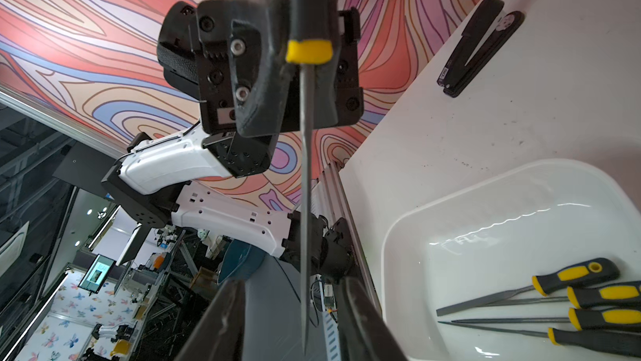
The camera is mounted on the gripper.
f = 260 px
By how much, and which way, is the black-and-yellow handle seen at (597, 271) off to the side of the gripper?
right 26.3cm
By how much should the gripper move forward to bring its tips level with the black-and-yellow handle seen at (597, 271)?
~10.0cm
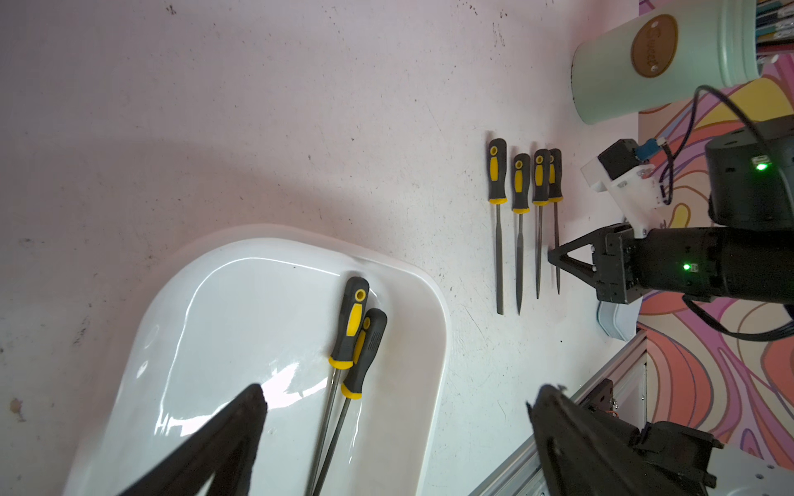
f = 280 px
By how much, and which way, is the black-and-yellow handle seen at (373, 326) off to the side of the gripper?
left 1.8cm
By how much should the gripper move forward to bring its tips level with the black-and-yellow handle seen at (373, 326)?
~9.2cm
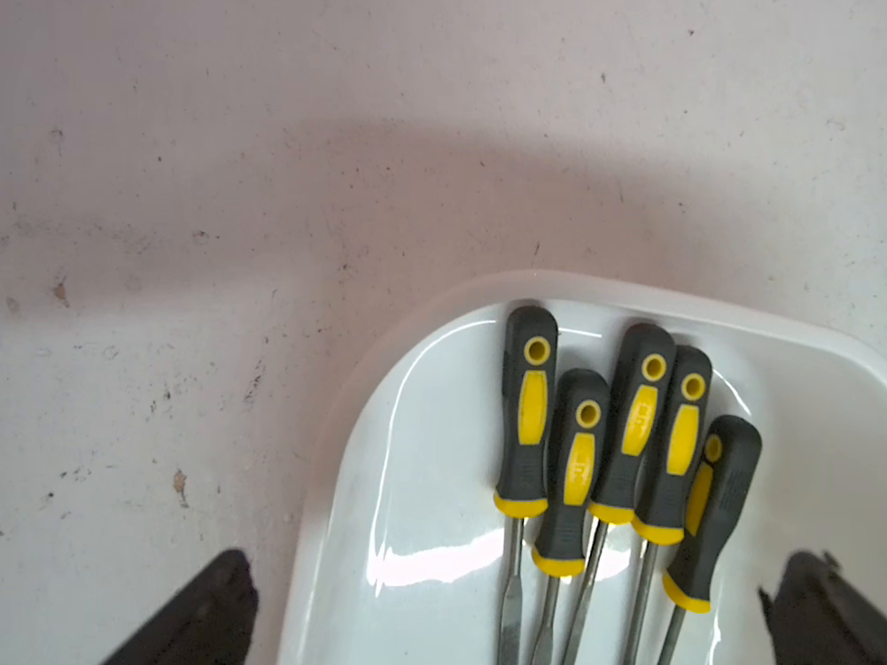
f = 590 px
By how much, and which way, is the black-and-yellow handle seen at (529, 342) off to the side of the gripper?
right 0.5cm
By how much should the gripper move forward to bring its tips level with the black-and-yellow handle seen at (529, 342)?
~8.8cm
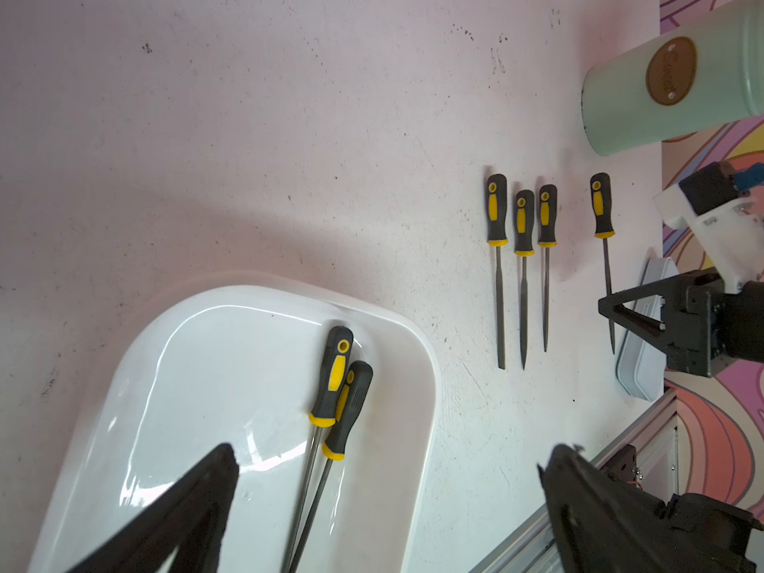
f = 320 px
By how much, and which way, is the black-and-yellow handle seen at (355, 390) off to the side of the gripper?
left 2.3cm
By how much should the gripper move forward to bring its tips level with the black-and-yellow handle seen at (355, 390)?
~9.7cm
